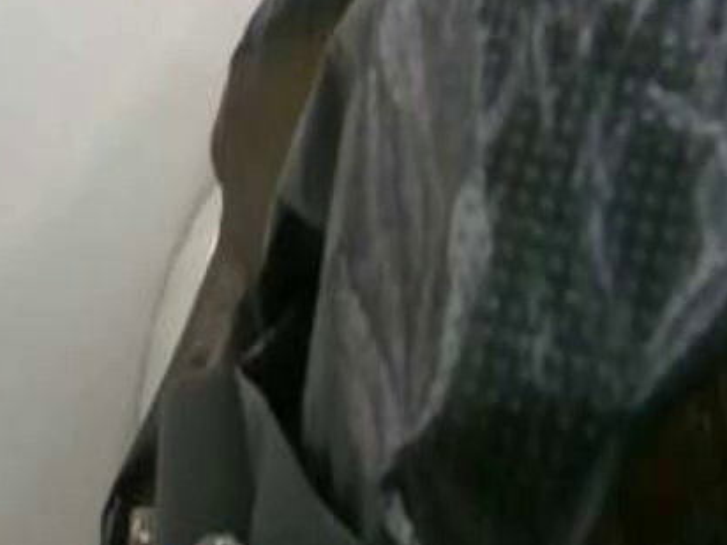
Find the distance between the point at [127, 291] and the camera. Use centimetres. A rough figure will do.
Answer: 29cm or so.
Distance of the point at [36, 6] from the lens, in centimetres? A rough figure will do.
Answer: I'd estimate 22cm.
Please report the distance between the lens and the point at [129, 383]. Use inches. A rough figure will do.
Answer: Close to 12in.
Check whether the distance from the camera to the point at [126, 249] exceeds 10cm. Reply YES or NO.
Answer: YES
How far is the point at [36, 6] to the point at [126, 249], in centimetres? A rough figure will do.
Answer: Approximately 8cm.
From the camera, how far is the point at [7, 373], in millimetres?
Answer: Roughly 242mm.
